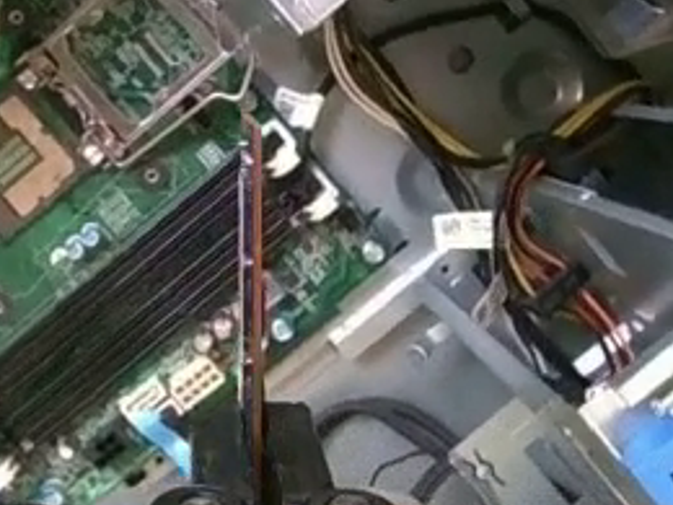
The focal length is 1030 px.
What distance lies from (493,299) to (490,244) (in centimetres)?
1.9

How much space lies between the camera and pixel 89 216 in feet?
1.201

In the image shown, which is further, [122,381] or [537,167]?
[122,381]

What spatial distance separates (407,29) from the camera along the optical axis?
376 millimetres

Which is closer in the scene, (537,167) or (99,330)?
(537,167)

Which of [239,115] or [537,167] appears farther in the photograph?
[239,115]

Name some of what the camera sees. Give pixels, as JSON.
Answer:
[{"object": "ram", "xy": [247, 304]}]

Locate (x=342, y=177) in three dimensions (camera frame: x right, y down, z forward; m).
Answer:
(0.002, -0.028, 0.387)

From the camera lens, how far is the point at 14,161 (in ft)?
1.172

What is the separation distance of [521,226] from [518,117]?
0.052 m

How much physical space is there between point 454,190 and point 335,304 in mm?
61

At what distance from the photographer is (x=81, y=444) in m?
0.378

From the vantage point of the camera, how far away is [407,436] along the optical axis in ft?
1.322

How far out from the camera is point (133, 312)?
1.209 ft

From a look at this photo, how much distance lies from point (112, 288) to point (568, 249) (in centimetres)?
16.2

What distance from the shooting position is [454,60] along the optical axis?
15.21 inches

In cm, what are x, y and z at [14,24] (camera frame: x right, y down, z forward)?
(-11.4, -8.1, 34.8)

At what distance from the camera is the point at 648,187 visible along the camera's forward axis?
0.285 m
